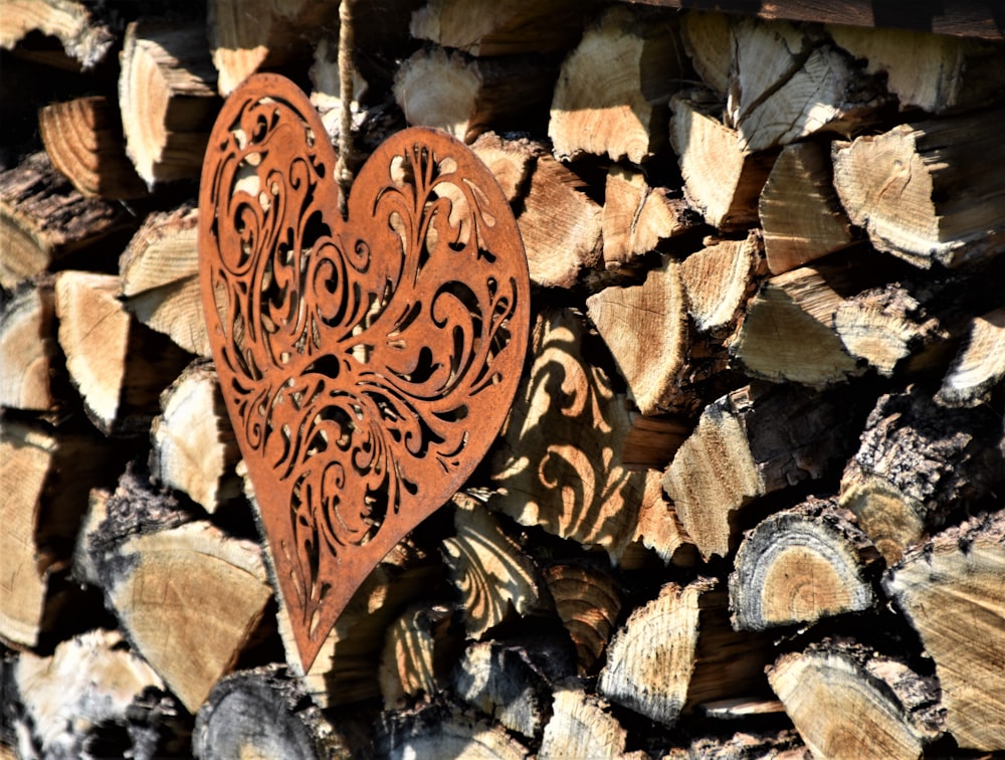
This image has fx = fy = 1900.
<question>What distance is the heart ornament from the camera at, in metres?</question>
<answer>1.34 m.</answer>
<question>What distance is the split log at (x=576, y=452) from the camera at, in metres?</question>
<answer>1.30 m.</answer>
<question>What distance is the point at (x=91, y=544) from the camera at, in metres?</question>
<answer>1.66 m.</answer>
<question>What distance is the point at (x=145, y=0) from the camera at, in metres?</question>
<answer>1.58 m.</answer>
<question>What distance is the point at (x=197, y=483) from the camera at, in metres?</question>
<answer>1.55 m.</answer>
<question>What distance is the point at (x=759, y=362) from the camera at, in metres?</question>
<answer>1.17 m.</answer>
